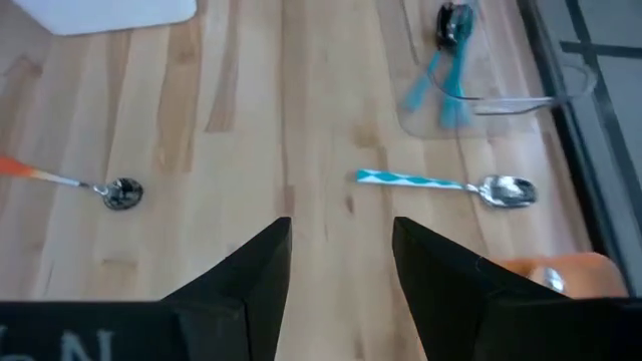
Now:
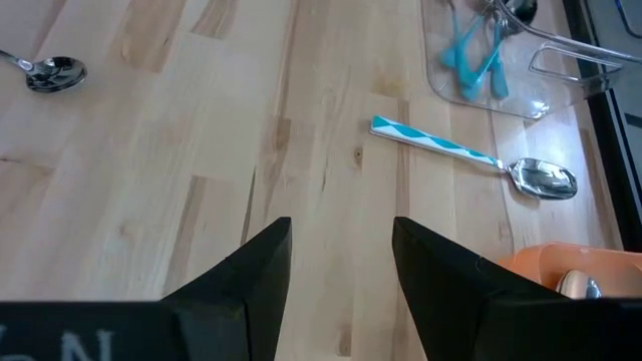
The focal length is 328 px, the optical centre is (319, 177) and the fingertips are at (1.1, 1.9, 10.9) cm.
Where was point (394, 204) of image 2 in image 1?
[384, 237]
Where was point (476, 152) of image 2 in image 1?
[446, 182]
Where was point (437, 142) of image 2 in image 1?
[411, 181]
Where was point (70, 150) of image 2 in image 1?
[144, 246]
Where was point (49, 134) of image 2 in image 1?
[128, 237]
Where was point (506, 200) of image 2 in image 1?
[477, 215]
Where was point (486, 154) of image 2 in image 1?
[454, 182]
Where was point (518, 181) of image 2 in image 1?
[486, 197]
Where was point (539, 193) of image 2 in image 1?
[505, 204]
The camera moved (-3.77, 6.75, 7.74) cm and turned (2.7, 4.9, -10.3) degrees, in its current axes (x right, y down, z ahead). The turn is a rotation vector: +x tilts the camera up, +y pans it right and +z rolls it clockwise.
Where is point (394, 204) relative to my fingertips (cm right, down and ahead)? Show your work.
In image 1: (384, 237)
Lens distortion: small
With the camera's turn undone = (384, 237) rotated by (-2.7, -4.9, 10.3) degrees = (343, 260)
Shift in y = 260 - 204 = 56 px
Pixels from centre = 260 - 177 = 83 px
Depth = (focal length × move down - pixels from centre × move ahead) / shift = (328 × 6.75 - 83 × 7.74) / 56 = (2214 - 642.42) / 56 = 1571.58 / 56 = 28.1 cm
Right of the camera = (x - centre x) × depth / focal length = (394 - 319) × 28.1 / 328 = 6.4 cm
Down from the camera = (y - centre y) × depth / focal length = (204 - 177) × 28.1 / 328 = 2.3 cm
Offset = (right, down, depth) - fingertips = (6.4, 2.3, 28.1) - (1.1, 1.9, 10.9) = (5.3, 0.4, 17.2) cm
Is that point where the fingertips would close? no
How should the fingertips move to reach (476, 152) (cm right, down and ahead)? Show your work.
In image 1: (446, 182)
Lens distortion: small
With the camera's turn undone = (446, 182) rotated by (-2.7, -4.9, 10.3) degrees = (411, 217)
Shift in x = 411 - 476 = -65 px
Pixels from centre = 411 - 319 = 92 px
Depth = (focal length × move right - pixels from centre × move ahead) / shift = (328 × (-3.77) - 92 × 7.74) / (-65) = (-1236.56 - 712.08) / (-65) = -1948.64 / (-65) = 30.0 cm
Right of the camera ≈ 14.6 cm
Down from the camera ≈ -2.3 cm
Offset = (right, down, depth) - fingertips = (14.6, -2.3, 30.0) - (1.1, 1.9, 10.9) = (13.5, -4.2, 19.1) cm
Is that point where the fingertips would close? no
